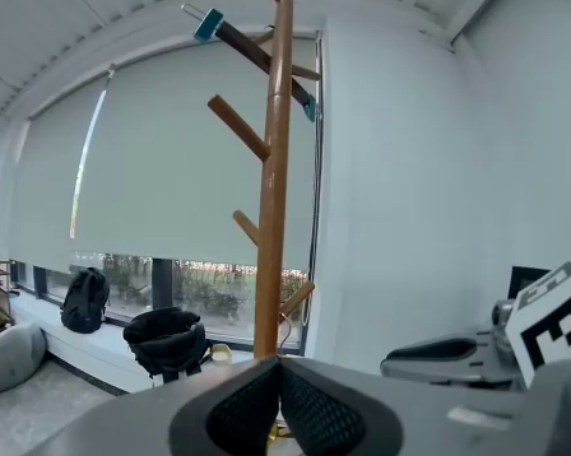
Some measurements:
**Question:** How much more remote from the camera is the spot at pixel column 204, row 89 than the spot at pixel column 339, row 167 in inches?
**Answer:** My estimate is 10.7 in.

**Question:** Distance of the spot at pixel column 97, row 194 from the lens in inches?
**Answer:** That's 40.2 in.

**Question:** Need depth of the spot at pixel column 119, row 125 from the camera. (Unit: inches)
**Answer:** 42.6 in.

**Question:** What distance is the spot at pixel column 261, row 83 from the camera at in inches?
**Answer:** Approximately 44.2 in.

